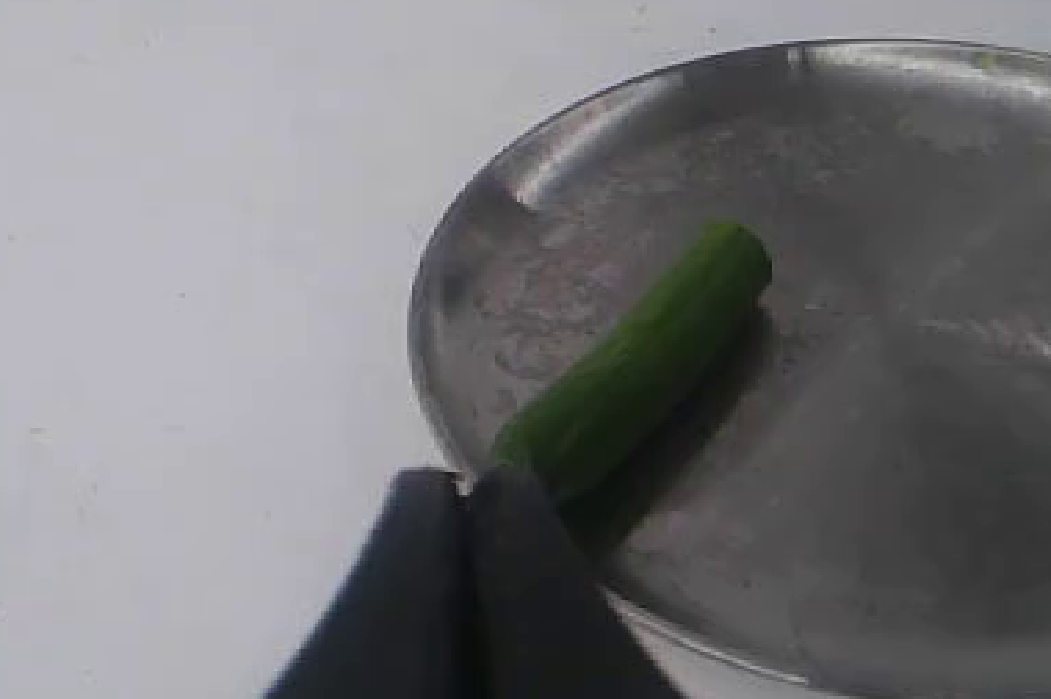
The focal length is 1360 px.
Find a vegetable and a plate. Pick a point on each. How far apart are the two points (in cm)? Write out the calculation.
Vegetable: pixel (645, 360), depth ≈ 34.2 cm
Plate: pixel (1005, 437), depth ≈ 33.3 cm
Gap across the image ≈ 8.7 cm
Depth gap = 34.2 − 33.3 = 0.9 cm
Distance = √(gap across the image² + depth gap²) = √(8.7² + 0.9²) = 8.7 cm
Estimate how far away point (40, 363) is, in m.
0.404
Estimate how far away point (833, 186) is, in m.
0.425
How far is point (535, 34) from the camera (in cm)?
53.9
